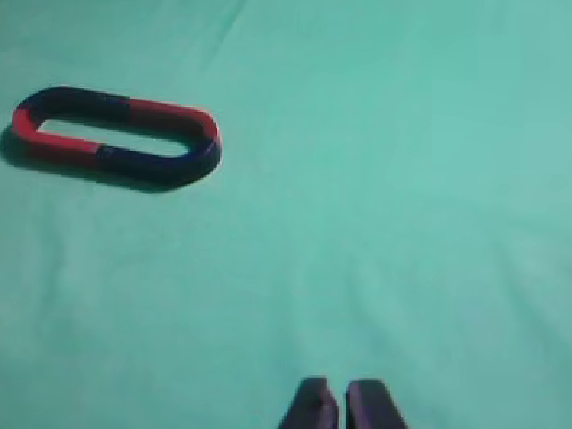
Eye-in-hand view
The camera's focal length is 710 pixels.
From the lens, the red-sided magnet is about 541 mm away.
In the real world, the longest dimension of the red-sided magnet is about 166 mm.
